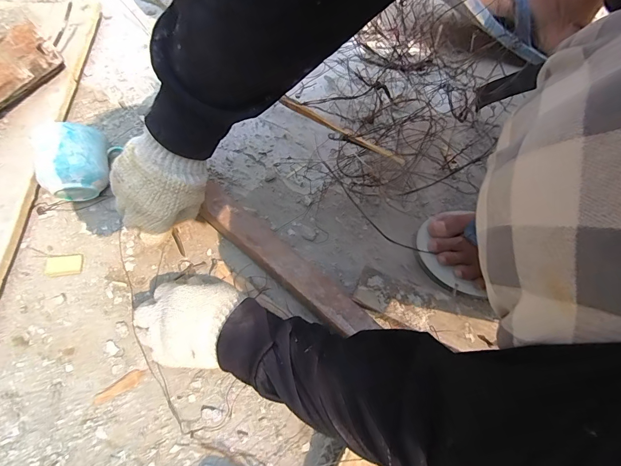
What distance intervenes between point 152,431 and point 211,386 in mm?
73

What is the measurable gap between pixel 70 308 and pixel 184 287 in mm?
177

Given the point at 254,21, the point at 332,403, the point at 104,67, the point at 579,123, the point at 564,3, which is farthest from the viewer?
the point at 104,67

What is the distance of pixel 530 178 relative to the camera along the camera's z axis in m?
0.120

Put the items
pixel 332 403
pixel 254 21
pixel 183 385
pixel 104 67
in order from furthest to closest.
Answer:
pixel 104 67, pixel 183 385, pixel 332 403, pixel 254 21

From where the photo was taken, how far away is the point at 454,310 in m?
0.370

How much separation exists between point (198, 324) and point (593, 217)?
31.1 centimetres

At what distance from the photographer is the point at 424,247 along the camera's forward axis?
1.377 ft

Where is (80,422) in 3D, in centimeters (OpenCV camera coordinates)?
(-24.8, 20.5, 37.1)

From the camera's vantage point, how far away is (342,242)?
1.437ft

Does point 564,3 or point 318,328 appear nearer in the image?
point 318,328

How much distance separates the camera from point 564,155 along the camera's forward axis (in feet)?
0.355

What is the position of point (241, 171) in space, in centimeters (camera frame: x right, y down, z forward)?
(-9.3, -8.4, 46.9)

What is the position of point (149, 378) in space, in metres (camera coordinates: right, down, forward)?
(-0.181, 0.163, 0.386)

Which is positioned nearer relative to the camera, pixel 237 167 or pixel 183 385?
pixel 183 385

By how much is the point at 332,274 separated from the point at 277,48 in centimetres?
26.3

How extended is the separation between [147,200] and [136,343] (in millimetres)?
179

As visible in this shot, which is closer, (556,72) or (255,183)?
(556,72)

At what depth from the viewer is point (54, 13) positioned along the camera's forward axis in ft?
1.695

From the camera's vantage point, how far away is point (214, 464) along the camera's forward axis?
36.1cm

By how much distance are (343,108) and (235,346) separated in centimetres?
36.3

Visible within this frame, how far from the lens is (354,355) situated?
257 millimetres

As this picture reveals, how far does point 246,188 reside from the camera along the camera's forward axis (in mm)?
460
